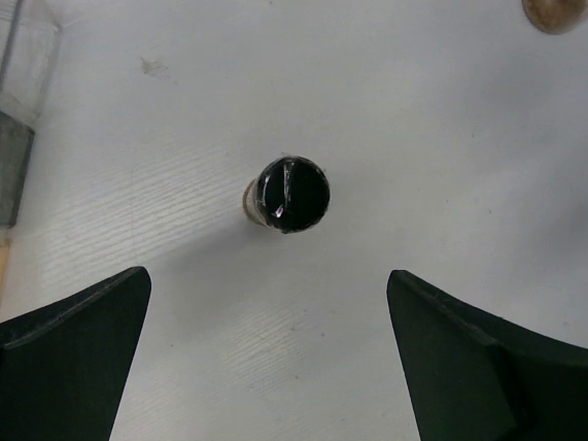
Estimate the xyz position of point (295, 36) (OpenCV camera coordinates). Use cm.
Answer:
(0.1, -14.6, 32.3)

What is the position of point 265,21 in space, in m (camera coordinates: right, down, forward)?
(-0.023, -0.156, 0.318)

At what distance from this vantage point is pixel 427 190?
34.5 centimetres

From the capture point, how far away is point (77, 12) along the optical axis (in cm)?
29.0

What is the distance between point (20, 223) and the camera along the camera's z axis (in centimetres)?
28.0

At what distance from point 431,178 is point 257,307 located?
18.1 cm

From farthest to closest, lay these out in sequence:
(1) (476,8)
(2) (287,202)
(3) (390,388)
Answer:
(1) (476,8), (3) (390,388), (2) (287,202)

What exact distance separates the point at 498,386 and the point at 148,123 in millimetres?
288

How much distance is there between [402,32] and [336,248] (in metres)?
0.190

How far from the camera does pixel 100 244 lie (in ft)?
0.952

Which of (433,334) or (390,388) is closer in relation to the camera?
(433,334)

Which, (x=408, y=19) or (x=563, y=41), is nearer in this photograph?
(x=408, y=19)

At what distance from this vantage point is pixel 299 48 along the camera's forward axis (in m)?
0.324

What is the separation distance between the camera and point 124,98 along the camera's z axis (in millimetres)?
295

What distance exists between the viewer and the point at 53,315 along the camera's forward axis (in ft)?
0.309

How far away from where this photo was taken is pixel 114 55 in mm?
295

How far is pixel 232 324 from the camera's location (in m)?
0.309

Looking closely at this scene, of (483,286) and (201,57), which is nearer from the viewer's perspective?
(201,57)

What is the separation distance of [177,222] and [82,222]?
6.8 centimetres

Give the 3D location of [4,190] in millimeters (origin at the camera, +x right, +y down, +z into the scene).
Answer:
(-187, -20, 253)

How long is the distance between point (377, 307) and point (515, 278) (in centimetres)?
13.3

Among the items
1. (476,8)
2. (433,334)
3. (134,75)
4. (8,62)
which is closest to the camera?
(433,334)

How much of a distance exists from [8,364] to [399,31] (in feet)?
1.168
